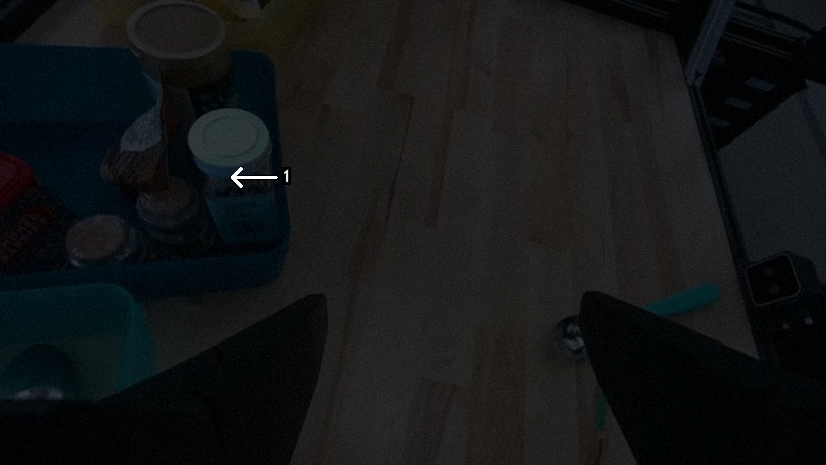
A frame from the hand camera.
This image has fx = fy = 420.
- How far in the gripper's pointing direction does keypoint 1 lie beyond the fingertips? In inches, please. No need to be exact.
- 6 in.
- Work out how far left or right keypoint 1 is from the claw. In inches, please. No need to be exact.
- Left 5 in.
